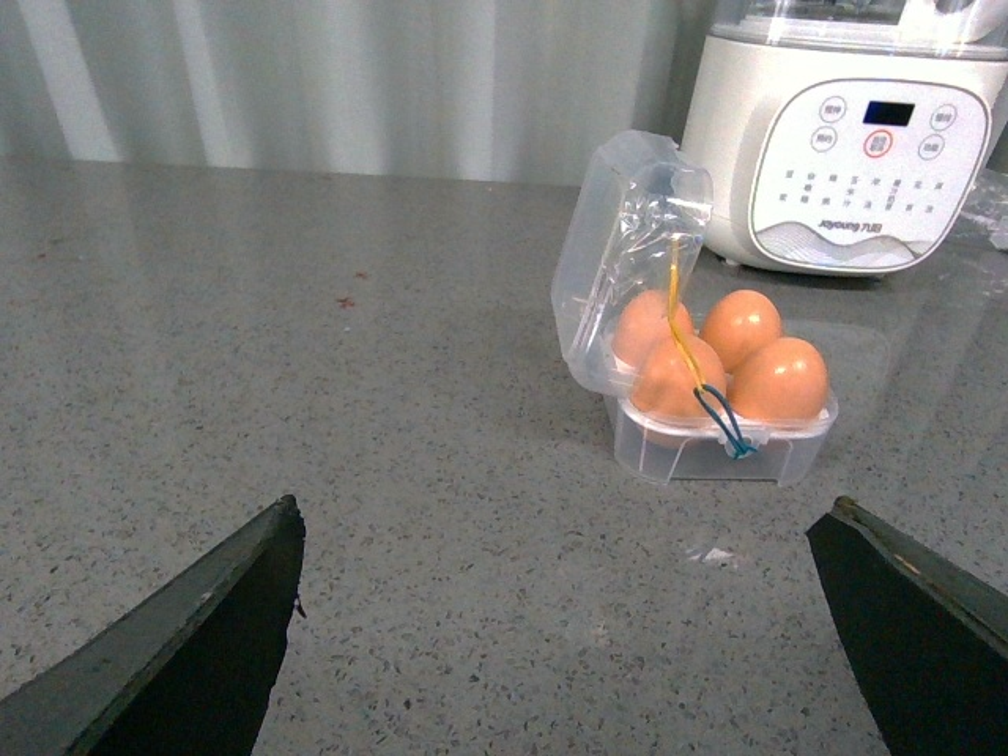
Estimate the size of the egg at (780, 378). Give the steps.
Physical span ≈ 3.8 cm
Opposite edges: (733, 378), (827, 378)
Apparent span = 827 - 733 = 94 px
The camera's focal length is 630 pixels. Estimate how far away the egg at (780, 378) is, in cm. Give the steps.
Depth = focal length × physical span / apparent span = 630 × 3.8 / 94 = 25.5 cm
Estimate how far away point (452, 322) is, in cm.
41.0
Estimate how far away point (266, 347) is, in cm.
37.2
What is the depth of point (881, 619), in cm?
8.6
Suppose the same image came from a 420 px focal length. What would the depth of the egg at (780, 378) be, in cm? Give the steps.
Depth = focal length × physical span / apparent span = 420 × 3.8 / 94 = 17.0 cm
